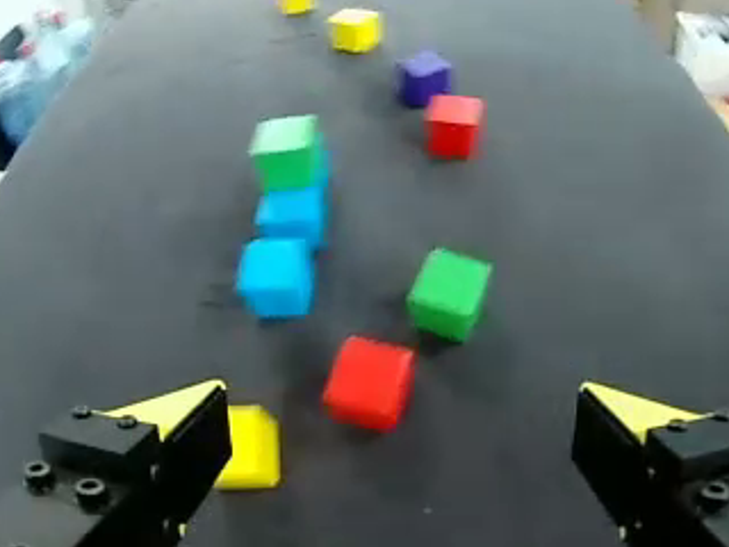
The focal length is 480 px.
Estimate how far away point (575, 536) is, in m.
0.167
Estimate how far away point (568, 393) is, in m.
0.214
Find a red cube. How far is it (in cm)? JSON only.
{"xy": [370, 377], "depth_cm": 20.1}
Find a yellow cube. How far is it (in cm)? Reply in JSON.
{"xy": [356, 28], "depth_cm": 41.3}
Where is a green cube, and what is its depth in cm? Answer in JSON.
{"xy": [447, 297], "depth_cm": 22.4}
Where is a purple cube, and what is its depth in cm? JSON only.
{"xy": [427, 69], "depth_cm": 35.0}
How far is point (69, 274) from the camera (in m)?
0.282
